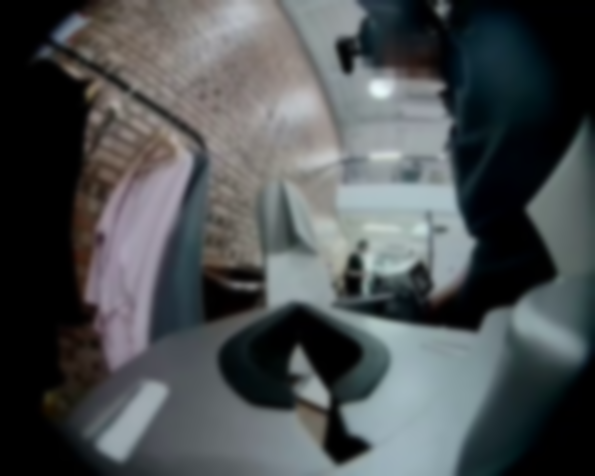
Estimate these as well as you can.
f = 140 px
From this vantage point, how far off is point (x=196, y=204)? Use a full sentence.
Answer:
The z-distance from the camera to point (x=196, y=204) is 0.24 m.
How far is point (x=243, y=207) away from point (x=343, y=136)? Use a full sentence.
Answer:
In the real scene, point (x=243, y=207) and point (x=343, y=136) are separated by 4.73 m, point to point.
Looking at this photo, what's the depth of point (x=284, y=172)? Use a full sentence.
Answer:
Along the camera's viewing axis, point (x=284, y=172) is 1.31 m out.
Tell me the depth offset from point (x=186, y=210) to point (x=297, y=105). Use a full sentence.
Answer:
In this image, point (x=297, y=105) is behind point (x=186, y=210) by roughly 1.19 m.
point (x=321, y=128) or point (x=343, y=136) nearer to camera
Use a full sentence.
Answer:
When point (x=321, y=128) and point (x=343, y=136) are compared by distance to the camera, the closer is point (x=321, y=128).
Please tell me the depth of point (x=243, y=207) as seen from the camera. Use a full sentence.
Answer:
Point (x=243, y=207) sits 0.90 m from the camera.
